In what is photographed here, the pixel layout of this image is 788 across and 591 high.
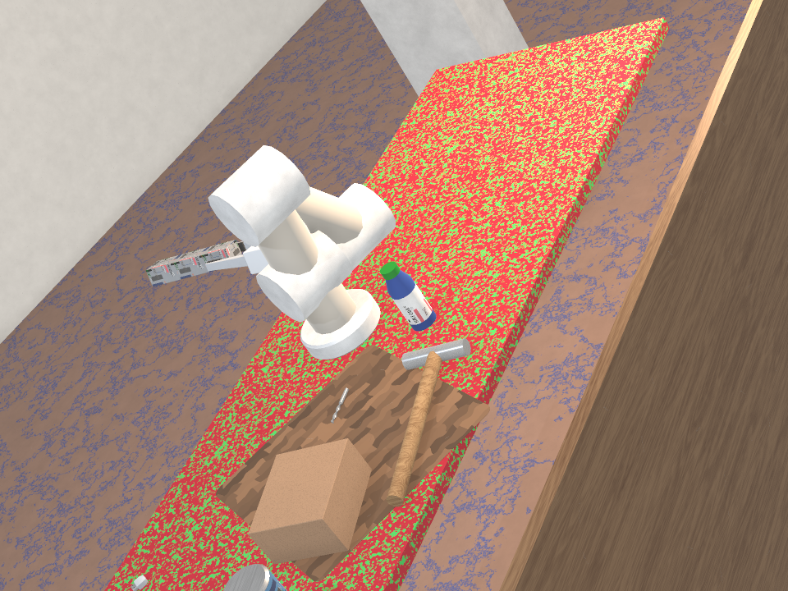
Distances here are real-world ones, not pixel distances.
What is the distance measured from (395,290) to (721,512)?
0.617 m

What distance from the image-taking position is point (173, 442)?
393.3cm

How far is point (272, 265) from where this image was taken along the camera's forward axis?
7.171 ft

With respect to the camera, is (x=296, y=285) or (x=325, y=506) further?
(x=296, y=285)

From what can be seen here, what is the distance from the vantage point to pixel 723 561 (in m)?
1.874

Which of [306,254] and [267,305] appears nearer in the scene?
[306,254]

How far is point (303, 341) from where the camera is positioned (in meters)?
2.291

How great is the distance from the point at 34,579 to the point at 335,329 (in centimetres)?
191.6

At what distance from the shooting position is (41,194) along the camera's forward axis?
5146mm

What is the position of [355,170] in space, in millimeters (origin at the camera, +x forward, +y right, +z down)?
(4643, -132, -434)

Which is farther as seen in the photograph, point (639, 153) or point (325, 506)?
point (639, 153)

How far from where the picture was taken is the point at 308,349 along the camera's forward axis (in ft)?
7.492

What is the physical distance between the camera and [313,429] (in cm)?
214.4

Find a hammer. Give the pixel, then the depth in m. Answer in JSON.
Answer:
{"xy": [420, 409], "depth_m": 2.002}

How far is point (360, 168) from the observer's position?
4.633m

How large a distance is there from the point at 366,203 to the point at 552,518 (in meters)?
0.930

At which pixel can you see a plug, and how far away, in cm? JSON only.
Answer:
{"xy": [139, 583], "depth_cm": 206.0}

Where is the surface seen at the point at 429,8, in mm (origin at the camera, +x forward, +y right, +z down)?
(3394, 90, -727)

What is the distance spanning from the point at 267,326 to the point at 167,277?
5.237 ft
